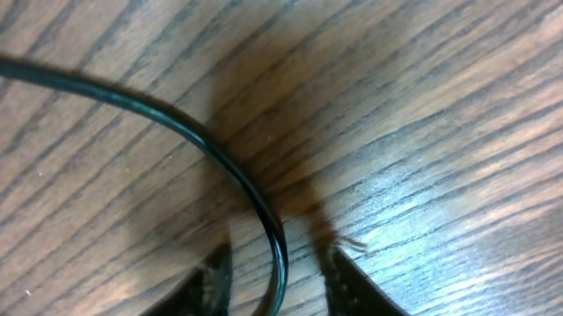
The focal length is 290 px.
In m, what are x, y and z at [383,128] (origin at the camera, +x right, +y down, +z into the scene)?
(0.028, -0.009, 0.081)

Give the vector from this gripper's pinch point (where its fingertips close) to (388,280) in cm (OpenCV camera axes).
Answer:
(3.8, 0.9, 0.4)

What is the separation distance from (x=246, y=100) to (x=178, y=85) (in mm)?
19

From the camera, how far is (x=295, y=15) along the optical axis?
7.1 cm

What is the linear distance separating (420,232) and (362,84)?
0.052m

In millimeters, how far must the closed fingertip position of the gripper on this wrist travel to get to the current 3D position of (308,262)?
10

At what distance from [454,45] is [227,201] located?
0.077 m

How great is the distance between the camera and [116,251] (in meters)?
0.098

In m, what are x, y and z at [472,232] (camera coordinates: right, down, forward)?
(0.062, 0.024, 0.092)

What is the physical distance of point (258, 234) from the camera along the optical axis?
9.4 centimetres

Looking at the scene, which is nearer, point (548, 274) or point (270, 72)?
point (270, 72)

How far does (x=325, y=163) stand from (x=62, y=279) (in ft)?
0.338

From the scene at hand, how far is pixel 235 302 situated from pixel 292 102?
7.6cm

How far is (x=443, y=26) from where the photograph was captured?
0.234 feet

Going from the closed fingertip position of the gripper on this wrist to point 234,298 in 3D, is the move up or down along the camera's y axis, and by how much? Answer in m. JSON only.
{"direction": "down", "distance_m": 0.017}

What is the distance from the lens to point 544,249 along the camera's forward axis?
9.3 centimetres

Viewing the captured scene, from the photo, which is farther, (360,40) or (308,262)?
(308,262)

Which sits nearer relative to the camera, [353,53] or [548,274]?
[353,53]

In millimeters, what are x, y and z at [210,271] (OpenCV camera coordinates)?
(-18, 29, 72)

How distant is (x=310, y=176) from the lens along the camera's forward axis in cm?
8.6

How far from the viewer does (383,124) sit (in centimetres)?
8.0

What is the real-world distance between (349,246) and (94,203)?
84mm

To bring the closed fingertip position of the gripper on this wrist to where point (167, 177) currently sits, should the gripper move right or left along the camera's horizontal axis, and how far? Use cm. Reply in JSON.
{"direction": "left", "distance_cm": 3.4}

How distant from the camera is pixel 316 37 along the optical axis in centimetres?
7.3

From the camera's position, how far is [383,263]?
3.80 inches
